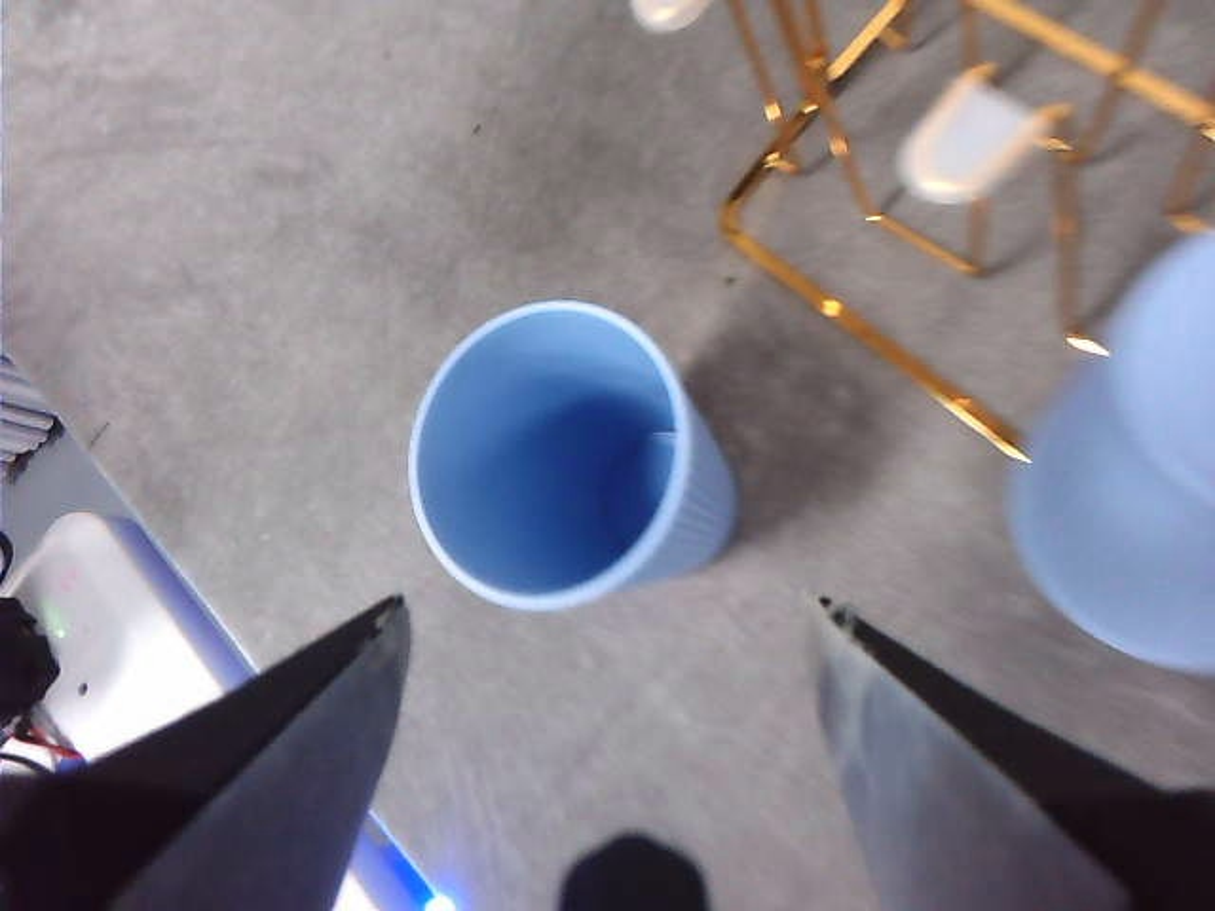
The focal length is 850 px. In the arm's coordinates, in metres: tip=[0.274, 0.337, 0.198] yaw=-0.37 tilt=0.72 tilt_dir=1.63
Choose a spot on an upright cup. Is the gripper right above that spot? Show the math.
Upright cup: pixel (560, 458)
Going straight down, the gripper lands at: (795, 657)
Gap right in the picture ~ -0.071 m
Gap up in the picture ~ 0.067 m
Picture right, in the arm's axes = (cos(yaw), sin(yaw)) = (cos(-0.37), sin(-0.37)) = (0.932, -0.362)
Picture up, in the arm's axes = (-sin(yaw), cos(yaw)) = (0.362, 0.932)
Move = gap right * picture right + gap up * picture up = -0.071 * (0.932, -0.362) + 0.067 * (0.362, 0.932) = (-0.042, 0.088) m
Goal = tip + move = (0.274, 0.337) + (-0.042, 0.088) = (0.232, 0.425) m
Distance to move = sqrt((-0.042)**2 + 0.088**2) = 0.098 m
Lined up (within 0.02 m)? 0.098 >= 0.02, so no
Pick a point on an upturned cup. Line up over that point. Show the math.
Upturned cup: pixel (1140, 494)
Going straight down, the gripper lands at: (795, 657)
Gap right in the picture ~ 0.084 m
Gap up in the picture ~ 0.026 m
Picture right, in the arm's axes = (cos(yaw), sin(yaw)) = (cos(-0.37), sin(-0.37)) = (0.932, -0.362)
Picture up, in the arm's axes = (-sin(yaw), cos(yaw)) = (0.362, 0.932)
Move = gap right * picture right + gap up * picture up = 0.084 * (0.932, -0.362) + 0.026 * (0.362, 0.932) = (0.088, -0.006) m
Goal = tip + move = (0.274, 0.337) + (0.088, -0.006) = (0.362, 0.331) m
Distance to move = sqrt(0.088**2 + (-0.006)**2) = 0.088 m
Already lined up (within 0.02 m)? 0.088 >= 0.02, so no
